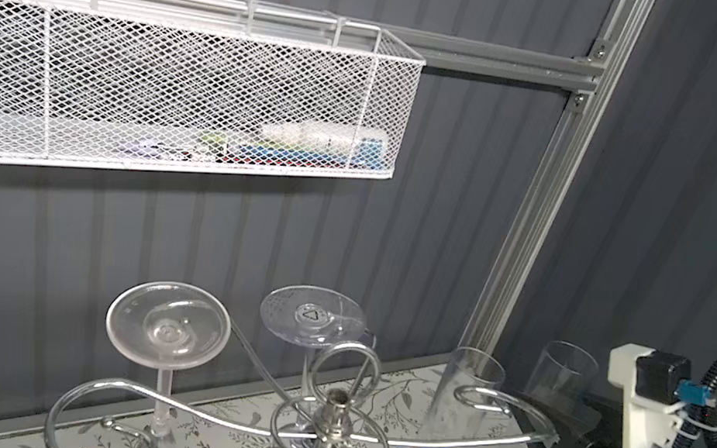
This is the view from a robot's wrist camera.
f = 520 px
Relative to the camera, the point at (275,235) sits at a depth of 655 mm.
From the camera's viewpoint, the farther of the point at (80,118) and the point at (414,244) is the point at (414,244).
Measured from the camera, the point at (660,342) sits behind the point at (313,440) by 518 mm.
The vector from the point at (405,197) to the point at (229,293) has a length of 269 mm.
